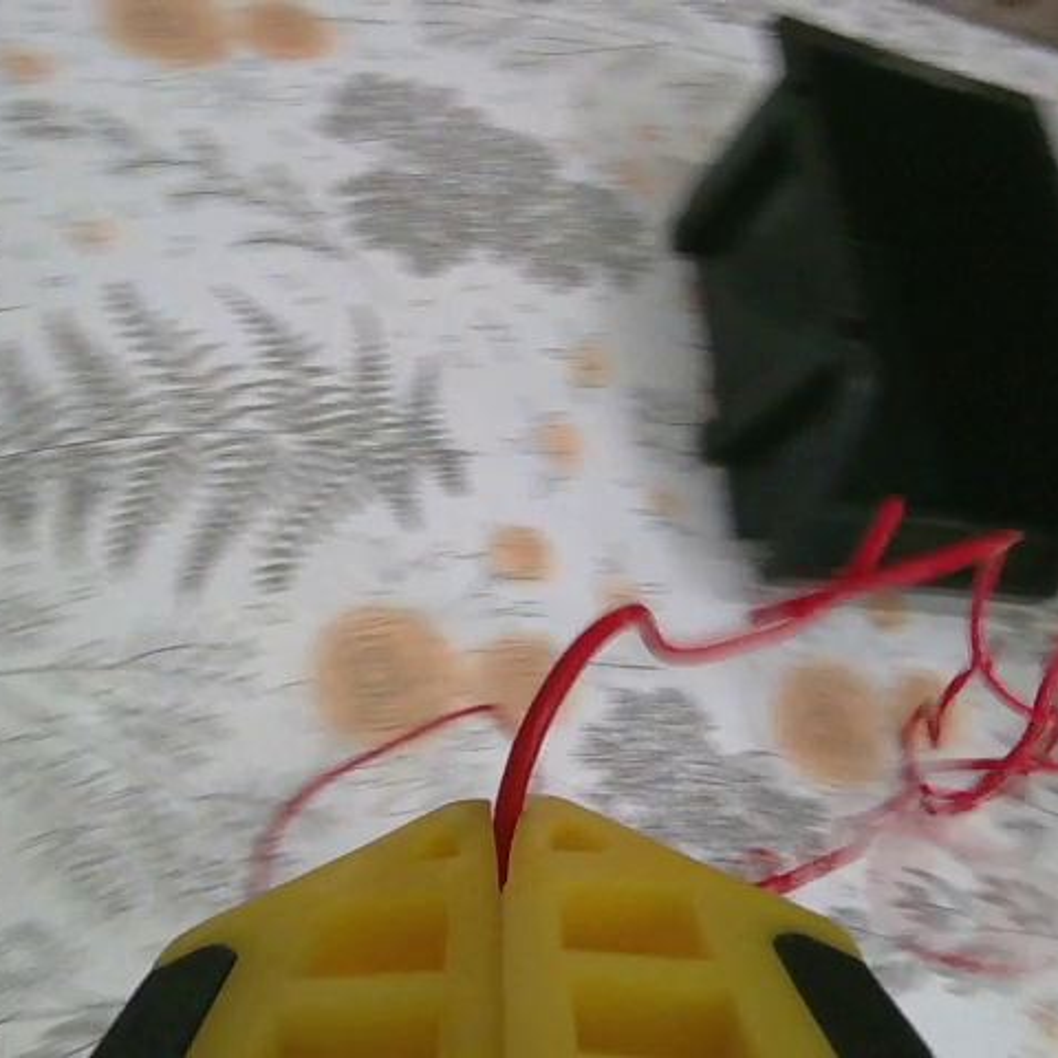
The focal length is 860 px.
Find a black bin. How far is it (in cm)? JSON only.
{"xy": [915, 340], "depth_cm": 35.0}
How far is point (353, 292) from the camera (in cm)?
27.9
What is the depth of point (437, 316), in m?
0.287
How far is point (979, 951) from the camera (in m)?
0.265
